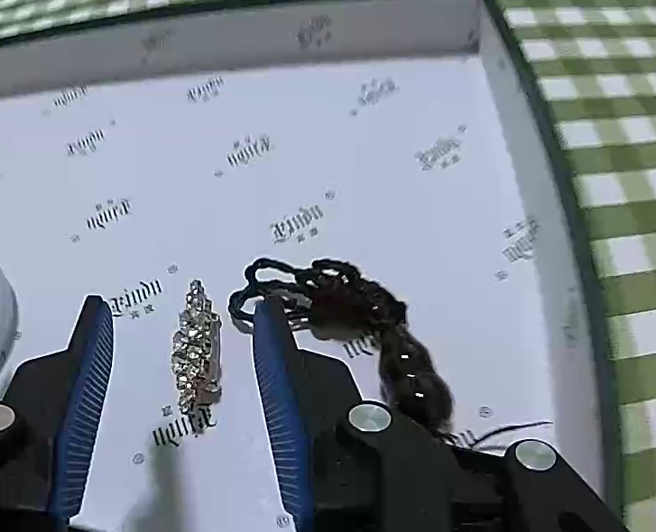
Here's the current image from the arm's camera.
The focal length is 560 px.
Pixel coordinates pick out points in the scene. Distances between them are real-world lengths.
Between point (607, 123) and point (469, 246), the distance is 9.0 cm.
Comparing point (401, 287) with point (607, 123), the object at greater depth is point (607, 123).
Of point (469, 246) and point (34, 112), the camera is farther from point (34, 112).
The estimated depth of point (207, 61) from the camera is 24.0 cm.
The camera sees point (438, 356) at a depth of 15.7 cm.
The estimated distance from point (401, 287) to point (34, 112) is 19.8 cm.
The depth of point (502, 408) is 14.6 cm.
